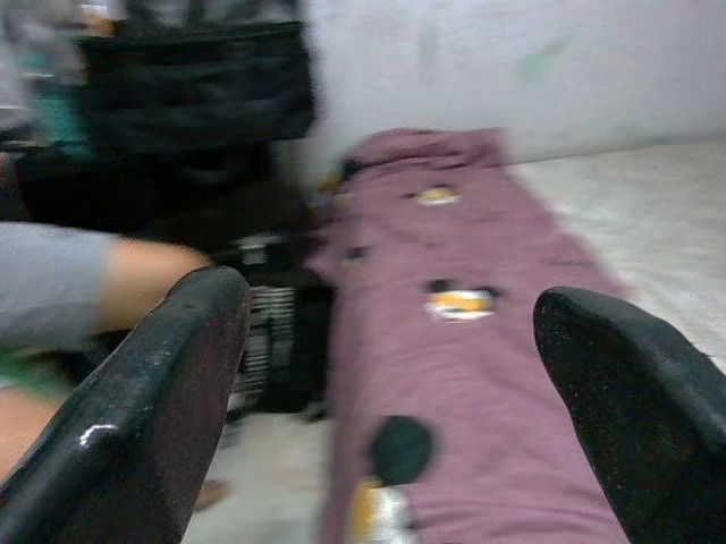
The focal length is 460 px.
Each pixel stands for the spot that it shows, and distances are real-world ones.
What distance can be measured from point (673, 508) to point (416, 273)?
0.81m

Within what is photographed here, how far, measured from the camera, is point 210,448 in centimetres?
8.3

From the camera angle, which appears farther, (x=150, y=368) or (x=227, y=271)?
(x=227, y=271)

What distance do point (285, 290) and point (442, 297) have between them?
1.371 feet

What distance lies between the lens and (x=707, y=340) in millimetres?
652

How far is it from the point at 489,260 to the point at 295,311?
46.6cm

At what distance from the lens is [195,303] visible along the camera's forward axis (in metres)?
0.08

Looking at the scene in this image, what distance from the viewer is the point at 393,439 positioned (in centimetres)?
55.9

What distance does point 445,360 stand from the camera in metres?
0.65

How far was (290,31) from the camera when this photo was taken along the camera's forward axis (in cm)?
90.4

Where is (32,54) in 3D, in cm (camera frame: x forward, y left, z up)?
(102.1, 73.9, 48.2)

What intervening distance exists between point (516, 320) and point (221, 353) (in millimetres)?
683

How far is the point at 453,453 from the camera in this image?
0.52m

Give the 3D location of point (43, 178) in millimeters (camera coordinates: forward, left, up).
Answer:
(967, 678, 197)

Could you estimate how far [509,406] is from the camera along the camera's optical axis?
562mm

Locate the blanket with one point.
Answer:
(454, 339)

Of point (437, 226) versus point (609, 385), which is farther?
point (437, 226)

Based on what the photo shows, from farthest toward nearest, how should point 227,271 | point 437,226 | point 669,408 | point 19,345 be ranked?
point 437,226, point 19,345, point 227,271, point 669,408
